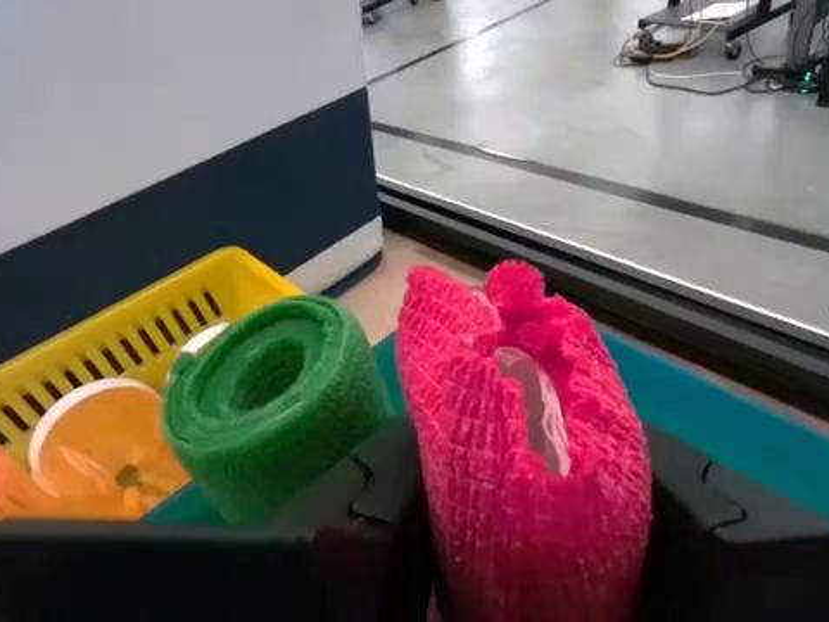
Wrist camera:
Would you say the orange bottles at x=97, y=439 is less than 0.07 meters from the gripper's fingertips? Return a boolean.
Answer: False
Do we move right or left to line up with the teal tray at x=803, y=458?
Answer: Relative to the gripper, the teal tray at x=803, y=458 is on the right.
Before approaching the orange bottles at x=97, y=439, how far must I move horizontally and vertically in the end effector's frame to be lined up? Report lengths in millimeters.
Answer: The alignment correction needed for the orange bottles at x=97, y=439 in gripper coordinates is 132 millimeters to the left and 50 millimeters down.
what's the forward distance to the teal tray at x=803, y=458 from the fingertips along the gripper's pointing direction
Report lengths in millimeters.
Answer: Counting only the direction the gripper points, the teal tray at x=803, y=458 is ahead of the jaw tips by 8 millimeters.
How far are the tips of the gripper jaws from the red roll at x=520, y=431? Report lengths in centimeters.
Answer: The red roll at x=520, y=431 sits 4.2 centimeters from the gripper's fingertips.
